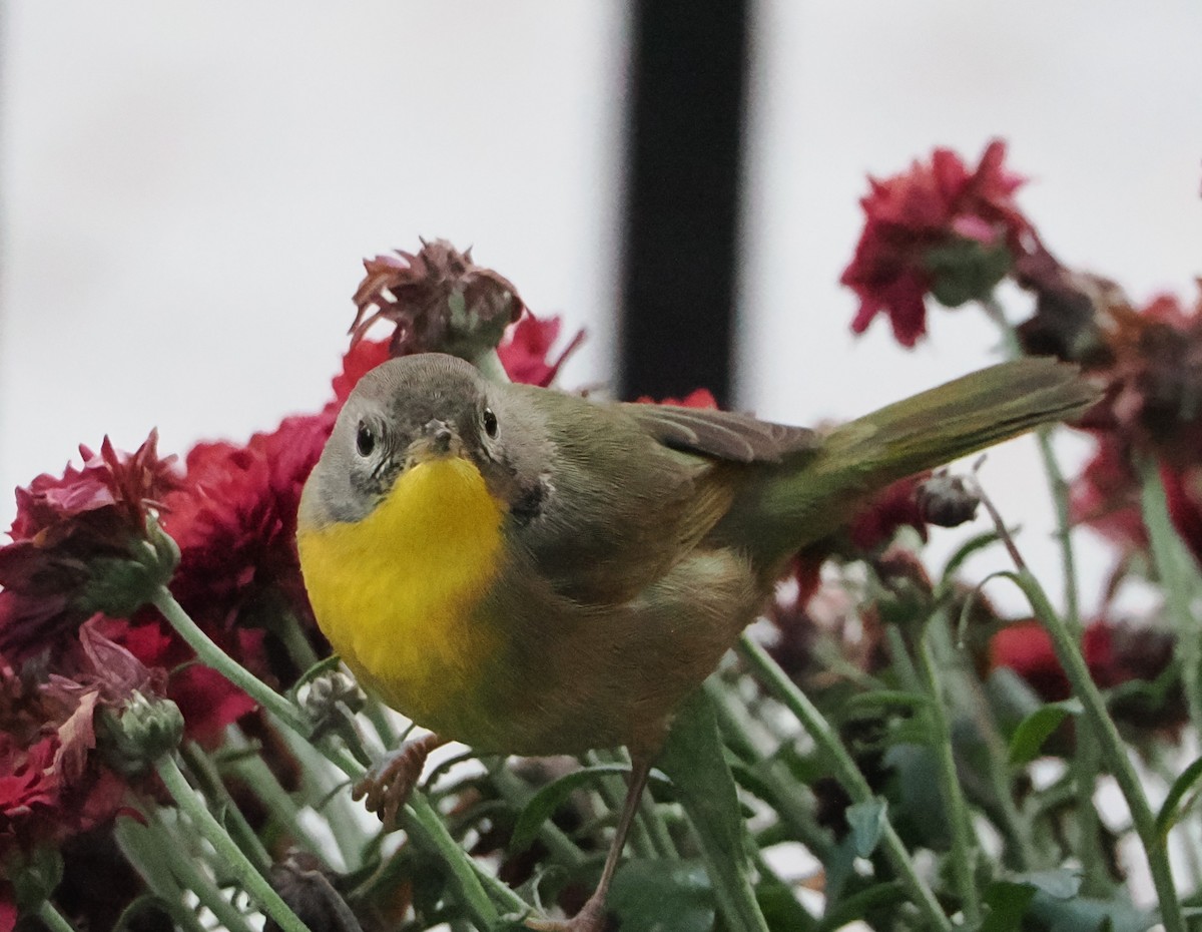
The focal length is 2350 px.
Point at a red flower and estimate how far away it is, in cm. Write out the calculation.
Location: (245, 530)
Edge pixels: (218, 641), (283, 420)
Span in the image = √((283 - 218)² + (641 - 420)²) = 230 px
Real span ≈ 2.6 cm
Depth = focal length · real span / span in the image = 2350 · 2.6 / 230 = 26.6 cm
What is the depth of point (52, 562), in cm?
24.6
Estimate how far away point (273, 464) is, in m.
0.265
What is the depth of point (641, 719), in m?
0.267
